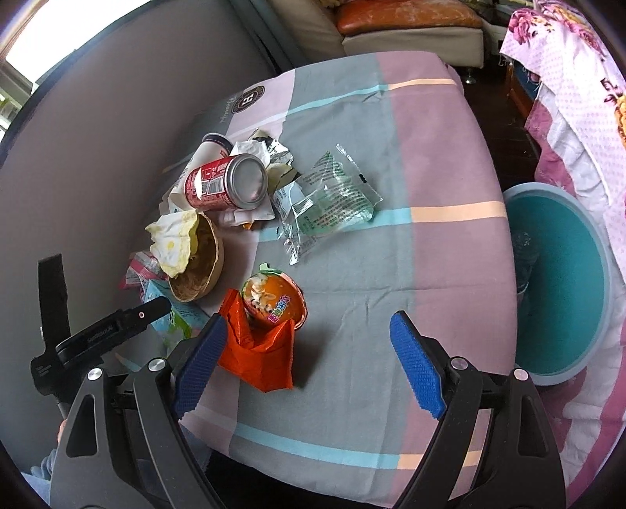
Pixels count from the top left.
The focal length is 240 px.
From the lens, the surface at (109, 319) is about 13.5 cm away.
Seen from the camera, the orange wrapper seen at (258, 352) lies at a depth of 16.5 cm.
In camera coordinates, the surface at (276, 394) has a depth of 19.1 cm.
